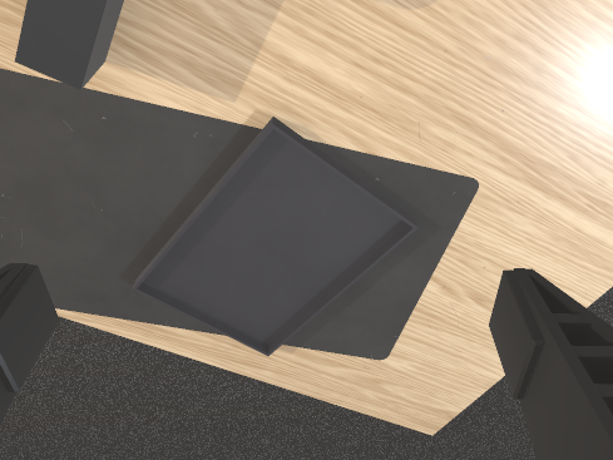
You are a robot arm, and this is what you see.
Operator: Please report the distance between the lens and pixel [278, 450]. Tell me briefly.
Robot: The camera is 2229 mm from pixel [278, 450].
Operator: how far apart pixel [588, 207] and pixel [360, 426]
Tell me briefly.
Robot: roughly 1846 mm
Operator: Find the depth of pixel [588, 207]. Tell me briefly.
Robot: Close to 470 mm.
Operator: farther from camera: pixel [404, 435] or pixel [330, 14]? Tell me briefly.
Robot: I'd go with pixel [404, 435].
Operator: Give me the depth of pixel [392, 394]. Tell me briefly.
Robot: Close to 638 mm.
